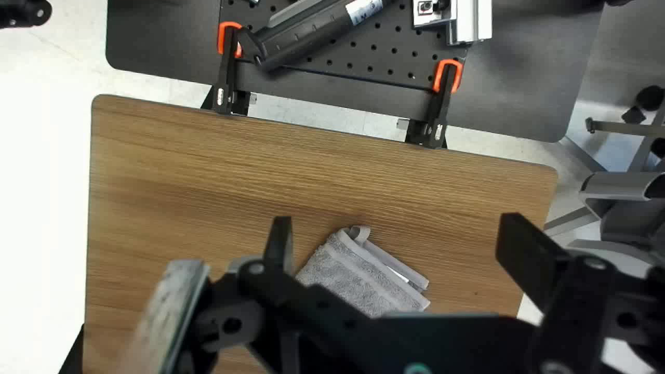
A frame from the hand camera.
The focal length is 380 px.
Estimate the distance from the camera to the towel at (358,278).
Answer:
21 inches
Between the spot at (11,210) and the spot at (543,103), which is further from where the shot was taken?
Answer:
the spot at (11,210)
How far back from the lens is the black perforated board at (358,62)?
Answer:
19 inches
